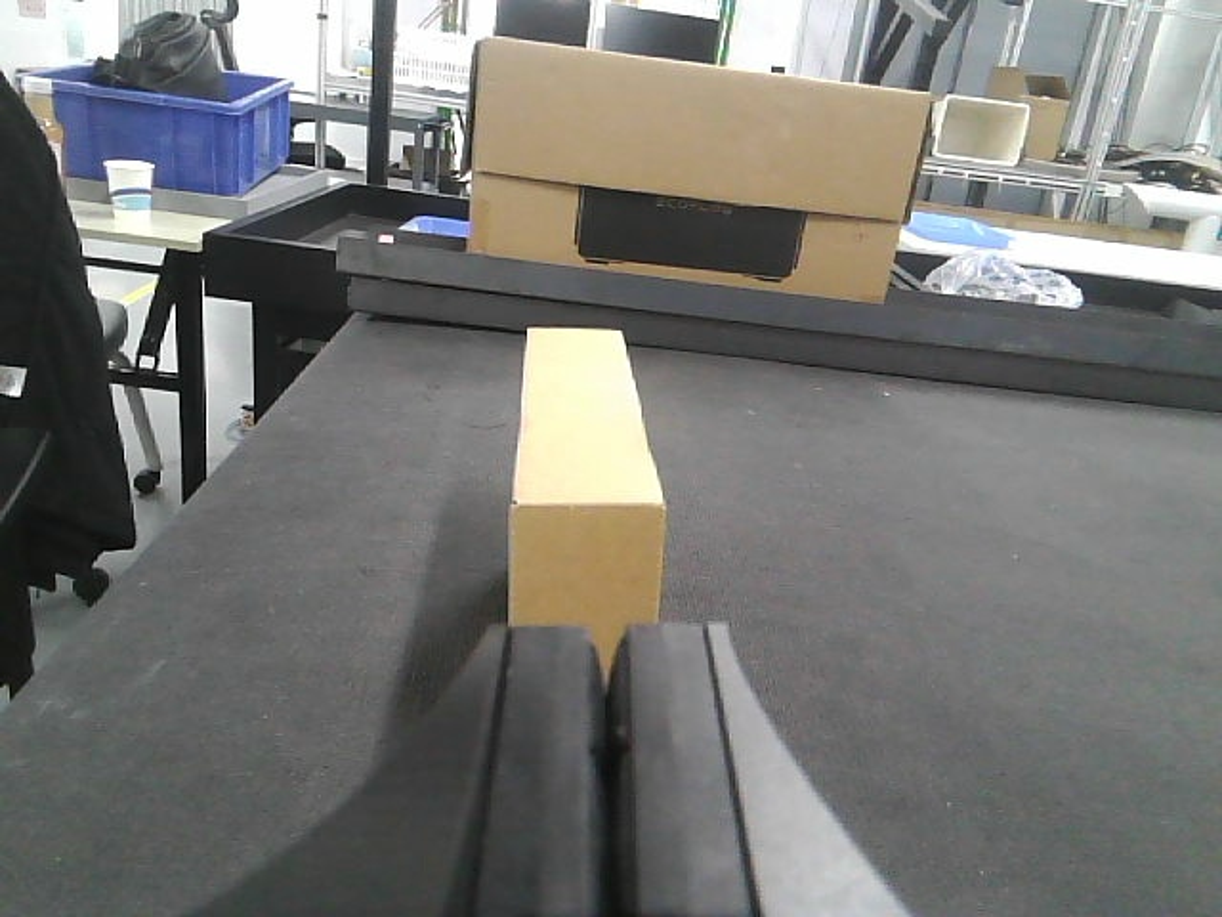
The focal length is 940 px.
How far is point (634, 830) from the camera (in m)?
0.078
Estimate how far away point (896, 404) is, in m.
0.942
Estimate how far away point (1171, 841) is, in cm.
41.6
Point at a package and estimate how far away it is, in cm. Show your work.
Location: (583, 469)
Edge pixels: (513, 498), (666, 504)
Span in pixels = sqrt((666 - 513)**2 + (504 - 498)**2) = 153 px
True span ~ 5.3 cm
Distance = focal length * true span / span in pixels = 940 * 5.3 / 153 = 32.6 cm
